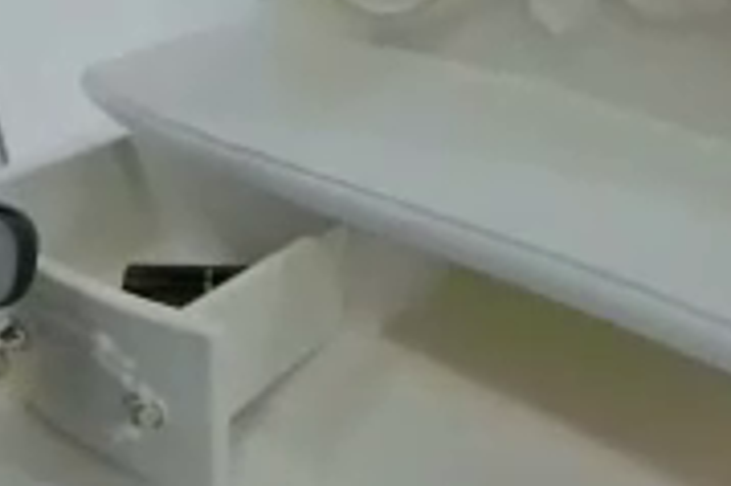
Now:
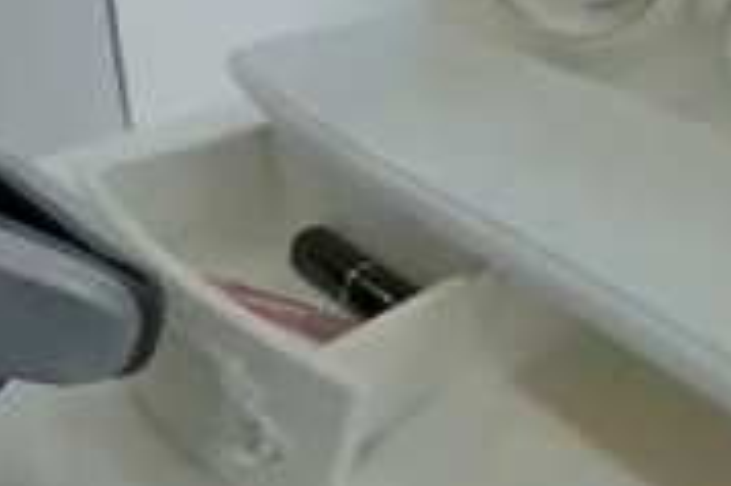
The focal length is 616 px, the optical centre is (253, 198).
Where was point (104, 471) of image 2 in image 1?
[13, 481]
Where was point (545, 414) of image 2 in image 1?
[421, 358]
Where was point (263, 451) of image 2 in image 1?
[145, 420]
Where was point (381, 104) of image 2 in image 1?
[224, 96]
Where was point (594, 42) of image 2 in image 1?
[412, 16]
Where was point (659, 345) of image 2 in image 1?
[487, 255]
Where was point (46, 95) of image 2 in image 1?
out of view
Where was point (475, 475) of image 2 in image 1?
[362, 422]
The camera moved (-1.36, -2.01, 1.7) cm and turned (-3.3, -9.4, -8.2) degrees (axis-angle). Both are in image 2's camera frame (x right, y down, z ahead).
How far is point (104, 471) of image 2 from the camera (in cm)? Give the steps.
Same point in image 1: (13, 481)
Lens distortion: too large to triangulate
Depth: about 21.7 cm
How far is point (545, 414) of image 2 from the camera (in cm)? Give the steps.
Same point in image 1: (421, 358)
Lens distortion: too large to triangulate
Depth: about 22.8 cm
